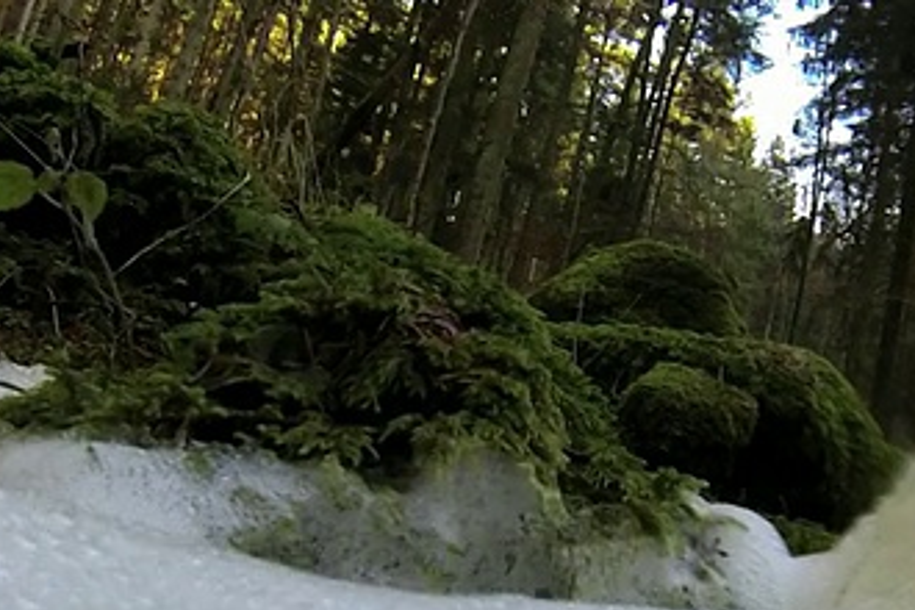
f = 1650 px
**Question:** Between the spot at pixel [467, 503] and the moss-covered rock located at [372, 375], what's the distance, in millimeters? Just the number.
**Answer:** 116

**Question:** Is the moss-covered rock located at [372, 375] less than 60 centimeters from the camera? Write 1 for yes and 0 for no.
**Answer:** 0

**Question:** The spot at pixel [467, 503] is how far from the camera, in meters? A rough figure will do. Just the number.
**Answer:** 1.10

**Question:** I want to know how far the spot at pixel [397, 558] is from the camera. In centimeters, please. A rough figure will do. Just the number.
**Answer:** 107

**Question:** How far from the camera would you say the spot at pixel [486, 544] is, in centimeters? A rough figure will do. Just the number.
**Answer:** 110

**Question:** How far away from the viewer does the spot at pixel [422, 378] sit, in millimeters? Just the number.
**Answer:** 1139

